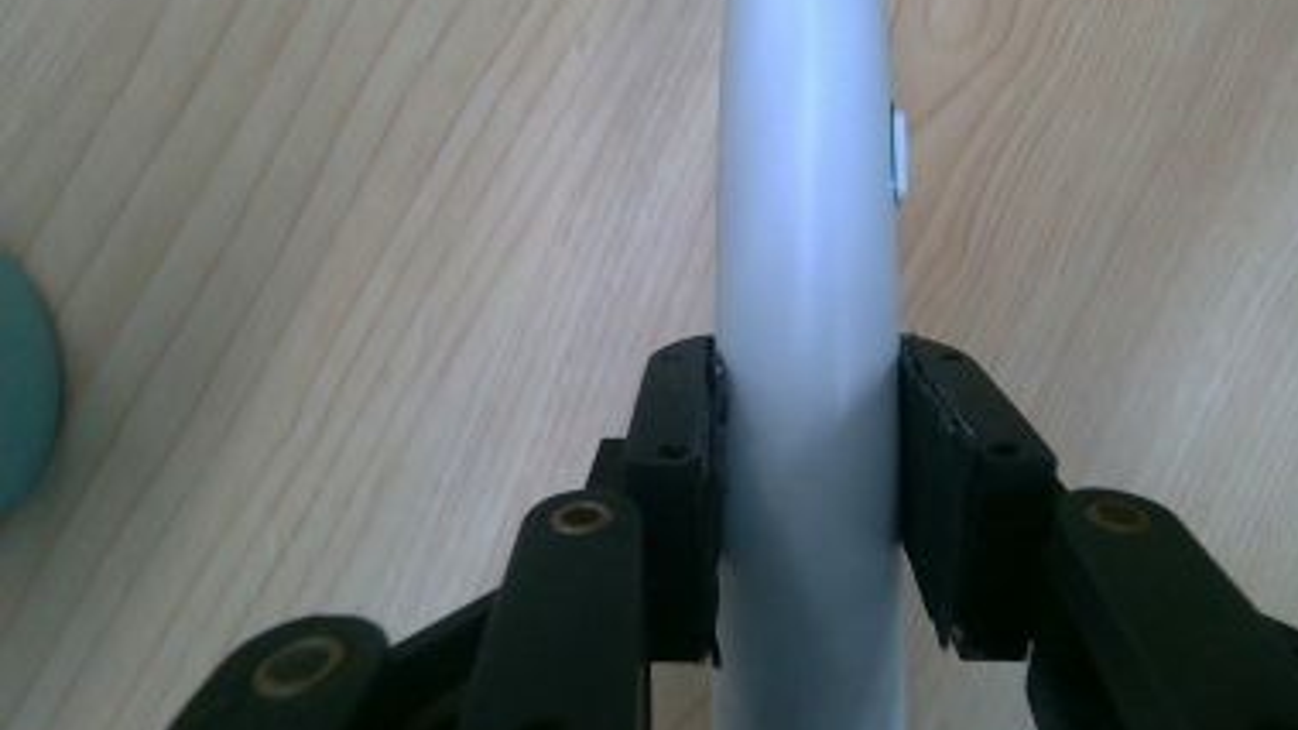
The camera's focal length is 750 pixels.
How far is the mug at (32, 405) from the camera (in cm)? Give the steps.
True size ≈ 3.6 cm
Edges: (32, 279), (32, 488)
Size in pixels = 488 - 279 = 209 px
Distance from the camera = focal length * true size / size in pixels = 750 * 3.6 / 209 = 12.9 cm
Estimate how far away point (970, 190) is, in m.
0.14
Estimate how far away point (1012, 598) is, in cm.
7.7
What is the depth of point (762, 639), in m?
0.09
